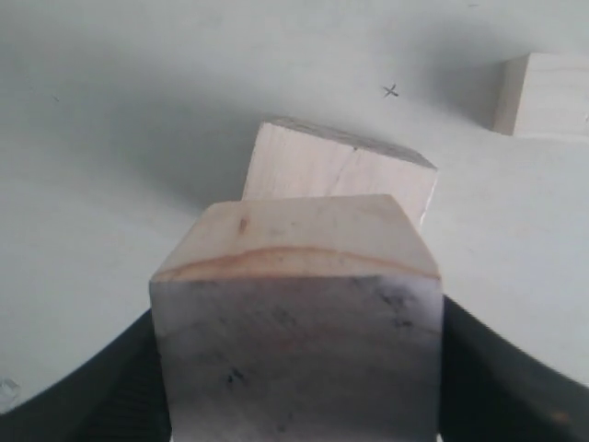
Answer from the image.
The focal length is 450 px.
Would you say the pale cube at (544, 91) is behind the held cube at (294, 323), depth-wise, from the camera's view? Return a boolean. true
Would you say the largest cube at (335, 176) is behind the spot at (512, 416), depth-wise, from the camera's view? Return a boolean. true
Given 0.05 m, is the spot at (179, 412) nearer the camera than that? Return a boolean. false
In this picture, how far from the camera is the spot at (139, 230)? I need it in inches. I'd estimate 12.0 in.
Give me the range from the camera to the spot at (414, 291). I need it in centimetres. Roughly 8.7 cm.
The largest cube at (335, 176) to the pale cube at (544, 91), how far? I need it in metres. 0.107 m
